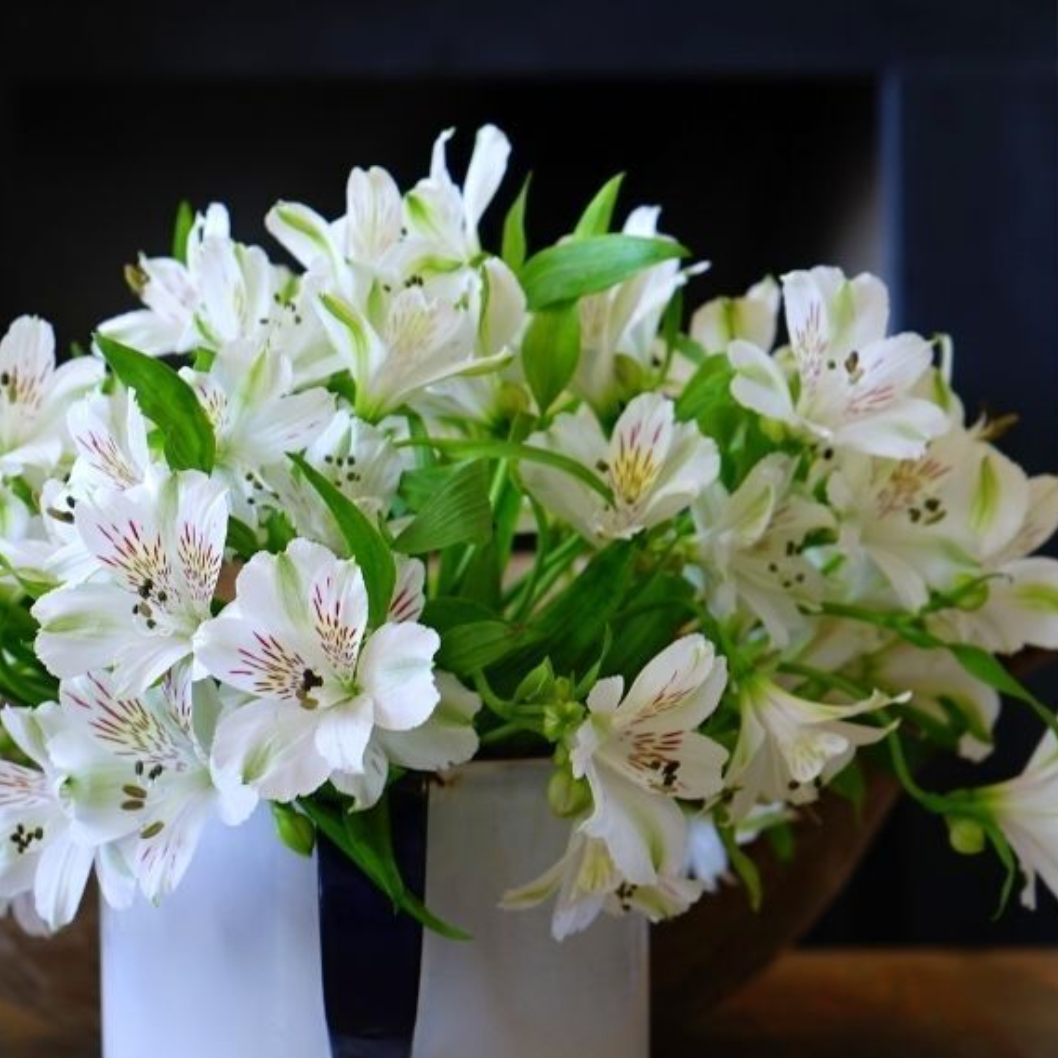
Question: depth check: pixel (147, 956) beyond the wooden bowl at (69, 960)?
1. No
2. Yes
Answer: 1. No

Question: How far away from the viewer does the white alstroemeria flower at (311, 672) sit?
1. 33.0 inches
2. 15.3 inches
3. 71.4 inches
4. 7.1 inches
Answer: 1. 33.0 inches

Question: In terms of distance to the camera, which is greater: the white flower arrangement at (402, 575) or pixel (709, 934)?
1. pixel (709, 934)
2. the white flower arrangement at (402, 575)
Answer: 1. pixel (709, 934)

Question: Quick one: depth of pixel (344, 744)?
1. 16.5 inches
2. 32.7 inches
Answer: 2. 32.7 inches

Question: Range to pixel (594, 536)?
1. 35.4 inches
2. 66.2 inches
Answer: 1. 35.4 inches

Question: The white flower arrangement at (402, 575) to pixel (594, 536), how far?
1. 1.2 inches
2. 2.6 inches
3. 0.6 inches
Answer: 2. 2.6 inches

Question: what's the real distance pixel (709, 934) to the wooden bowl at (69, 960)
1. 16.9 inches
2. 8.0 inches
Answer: 2. 8.0 inches

